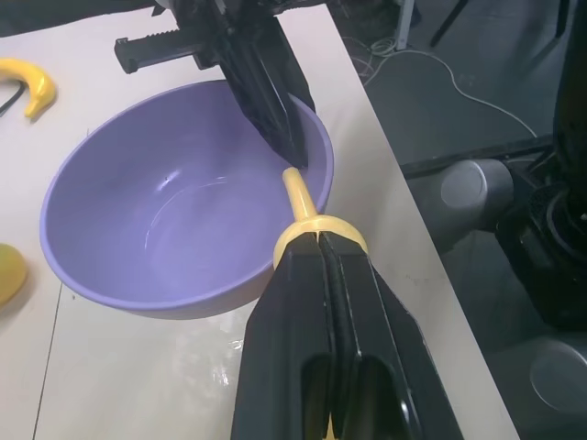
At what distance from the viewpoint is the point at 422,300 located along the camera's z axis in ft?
1.003

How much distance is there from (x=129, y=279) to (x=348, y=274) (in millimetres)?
141

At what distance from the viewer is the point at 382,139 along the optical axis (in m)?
0.414

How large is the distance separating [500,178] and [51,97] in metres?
0.639

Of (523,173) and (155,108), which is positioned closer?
(155,108)

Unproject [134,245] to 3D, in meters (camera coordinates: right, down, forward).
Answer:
(-0.086, 0.013, 0.195)

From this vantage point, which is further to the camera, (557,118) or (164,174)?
(557,118)

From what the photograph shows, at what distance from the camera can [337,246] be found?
80 millimetres

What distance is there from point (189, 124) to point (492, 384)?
27.9 centimetres

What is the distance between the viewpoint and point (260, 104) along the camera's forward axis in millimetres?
190

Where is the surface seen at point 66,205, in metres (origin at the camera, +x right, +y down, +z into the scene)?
(-0.111, -0.008, 0.175)

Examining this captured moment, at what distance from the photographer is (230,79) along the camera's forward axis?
20.0cm

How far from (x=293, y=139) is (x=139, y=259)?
102mm

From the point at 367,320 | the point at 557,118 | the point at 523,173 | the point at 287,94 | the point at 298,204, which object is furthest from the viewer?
the point at 523,173

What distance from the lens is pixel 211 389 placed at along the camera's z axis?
0.997 feet

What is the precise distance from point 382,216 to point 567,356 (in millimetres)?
217

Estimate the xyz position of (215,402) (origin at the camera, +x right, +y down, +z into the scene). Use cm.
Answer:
(-6.5, 15.1, 29.8)

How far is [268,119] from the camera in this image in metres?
0.189

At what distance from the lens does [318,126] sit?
0.567 feet

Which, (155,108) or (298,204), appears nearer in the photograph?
(298,204)

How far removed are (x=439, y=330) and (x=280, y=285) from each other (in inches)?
10.37

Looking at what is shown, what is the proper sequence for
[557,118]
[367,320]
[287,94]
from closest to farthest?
[367,320] → [287,94] → [557,118]

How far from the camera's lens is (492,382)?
10.46 inches
